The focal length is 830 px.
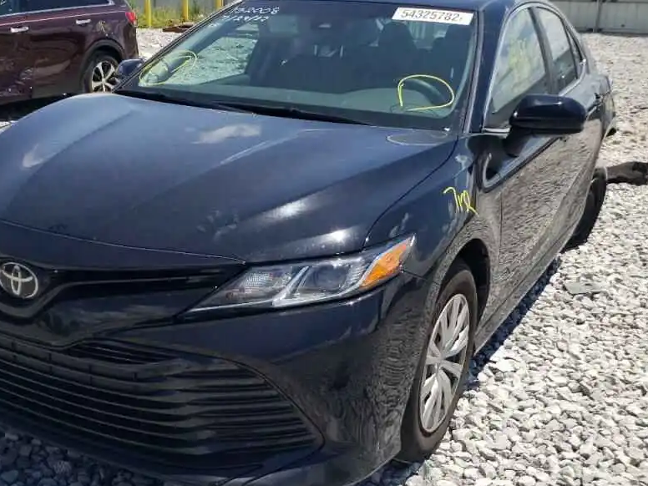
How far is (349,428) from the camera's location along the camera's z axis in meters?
2.51

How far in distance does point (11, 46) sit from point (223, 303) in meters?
7.33

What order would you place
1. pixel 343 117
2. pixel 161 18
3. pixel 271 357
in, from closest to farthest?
pixel 271 357
pixel 343 117
pixel 161 18

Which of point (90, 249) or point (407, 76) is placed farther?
point (407, 76)

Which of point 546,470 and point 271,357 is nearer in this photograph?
point 271,357

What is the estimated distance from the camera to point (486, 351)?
421 centimetres

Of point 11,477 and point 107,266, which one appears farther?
point 11,477

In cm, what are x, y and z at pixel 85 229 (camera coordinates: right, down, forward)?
(-72, -4, 245)

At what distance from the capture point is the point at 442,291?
2882 millimetres

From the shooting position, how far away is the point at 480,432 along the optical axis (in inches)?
136

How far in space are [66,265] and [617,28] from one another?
26215mm

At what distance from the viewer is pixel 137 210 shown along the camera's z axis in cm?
252

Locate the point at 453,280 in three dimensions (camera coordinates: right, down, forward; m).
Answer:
(0.45, 0.13, 2.96)

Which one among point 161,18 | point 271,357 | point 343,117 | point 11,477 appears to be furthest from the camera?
point 161,18

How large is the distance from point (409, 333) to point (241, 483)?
2.31 feet

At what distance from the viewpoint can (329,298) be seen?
7.92ft

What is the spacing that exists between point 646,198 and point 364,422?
549 cm

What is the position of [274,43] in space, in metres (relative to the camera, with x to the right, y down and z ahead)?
(-0.24, -0.95, 3.94)

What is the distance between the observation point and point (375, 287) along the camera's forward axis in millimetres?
2493

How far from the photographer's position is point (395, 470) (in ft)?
10.2

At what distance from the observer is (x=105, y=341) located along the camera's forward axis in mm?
2334

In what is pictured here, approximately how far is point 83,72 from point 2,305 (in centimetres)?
755

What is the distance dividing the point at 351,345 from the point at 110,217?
0.83m
